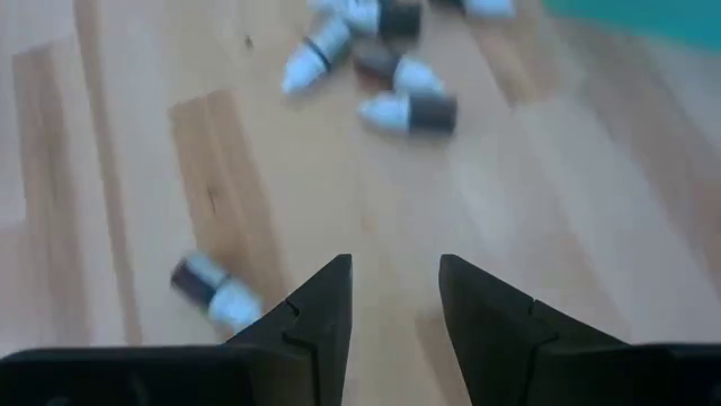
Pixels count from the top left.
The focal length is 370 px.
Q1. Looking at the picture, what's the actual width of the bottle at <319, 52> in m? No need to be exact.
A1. 0.02 meters

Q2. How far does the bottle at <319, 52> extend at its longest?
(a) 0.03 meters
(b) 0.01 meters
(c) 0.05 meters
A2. c

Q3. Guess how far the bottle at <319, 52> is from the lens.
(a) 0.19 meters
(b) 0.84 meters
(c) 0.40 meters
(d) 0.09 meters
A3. a

